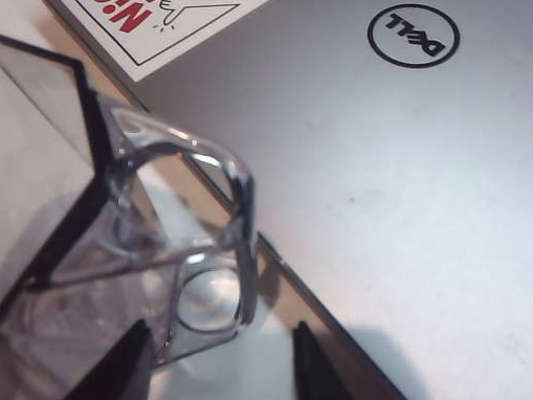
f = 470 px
- Is nudging the laptop to the left in the camera frame the way to close the gap between it and the gripper?
- Yes
- If the laptop were moved to the opposite side of the gripper, would it then be to the left of the gripper from the camera's view?
- Yes
